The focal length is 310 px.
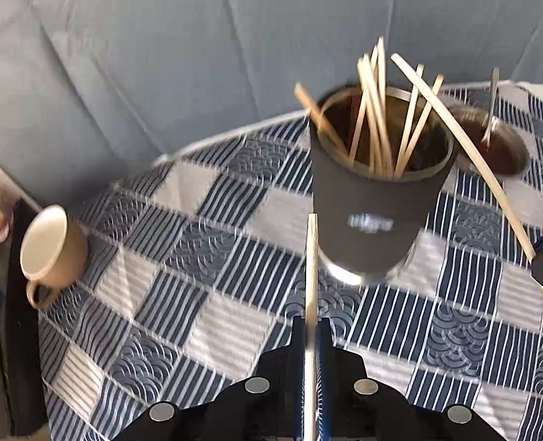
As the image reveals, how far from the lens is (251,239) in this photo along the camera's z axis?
346 millimetres

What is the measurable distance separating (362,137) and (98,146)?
0.345 metres

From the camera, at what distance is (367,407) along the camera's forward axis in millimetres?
63

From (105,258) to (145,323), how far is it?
4.54 inches

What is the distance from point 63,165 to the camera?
14.44 inches

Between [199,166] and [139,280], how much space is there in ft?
0.574

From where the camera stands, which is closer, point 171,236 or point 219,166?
point 171,236

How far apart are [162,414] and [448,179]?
16.06 inches

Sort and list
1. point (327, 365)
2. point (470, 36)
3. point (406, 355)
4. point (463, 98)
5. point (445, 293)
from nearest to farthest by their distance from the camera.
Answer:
point (327, 365) → point (406, 355) → point (445, 293) → point (470, 36) → point (463, 98)

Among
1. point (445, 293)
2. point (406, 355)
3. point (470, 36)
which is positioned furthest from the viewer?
point (470, 36)

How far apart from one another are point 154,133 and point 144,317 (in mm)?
241

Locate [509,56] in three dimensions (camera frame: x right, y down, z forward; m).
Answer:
(0.440, -0.341, 0.392)

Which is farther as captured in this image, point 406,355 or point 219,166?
point 219,166

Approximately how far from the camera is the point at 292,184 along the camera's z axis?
379 mm

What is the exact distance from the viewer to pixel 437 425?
54mm

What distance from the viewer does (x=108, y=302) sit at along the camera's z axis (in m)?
0.329

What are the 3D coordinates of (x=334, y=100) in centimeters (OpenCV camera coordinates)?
(4.6, -9.4, 22.0)

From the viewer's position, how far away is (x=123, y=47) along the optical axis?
27.5 centimetres

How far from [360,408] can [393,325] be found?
0.778 feet

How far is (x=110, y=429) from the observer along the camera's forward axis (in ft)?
0.811

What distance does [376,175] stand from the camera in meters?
0.175

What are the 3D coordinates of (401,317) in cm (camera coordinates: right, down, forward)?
(13.0, 9.6, 27.6)

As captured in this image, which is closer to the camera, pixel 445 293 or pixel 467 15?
pixel 445 293
